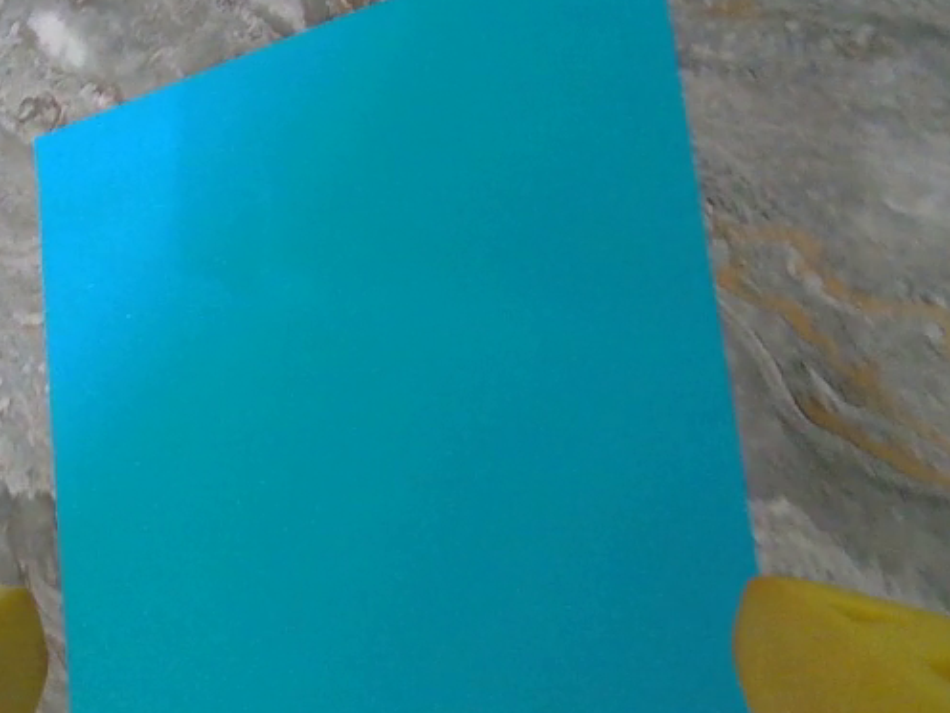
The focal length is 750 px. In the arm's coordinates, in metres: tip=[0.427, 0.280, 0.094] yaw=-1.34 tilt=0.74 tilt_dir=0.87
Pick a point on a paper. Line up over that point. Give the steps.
Paper: pixel (403, 493)
Going straight down, the gripper lands at: (553, 541)
Gap right in the image: about -0.035 m
Gap up in the image: about 0.009 m
Image right, in the arm's axes = (cos(yaw), sin(yaw)) = (cos(-1.34), sin(-1.34)) = (0.229, -0.973)
Image up, in the arm's axes = (-sin(yaw), cos(yaw)) = (0.973, 0.229)
Move = gap right * image right + gap up * image up = -0.035 * (0.229, -0.973) + 0.009 * (0.973, 0.229) = (0.001, 0.036) m
Goal = tip + move = (0.427, 0.280) + (0.001, 0.036) = (0.428, 0.316) m
Length of the move = sqrt(0.001^2 + 0.036^2) = 0.036 m
Lined up before moving (within 0.02 m)? 0.036 >= 0.02, so no
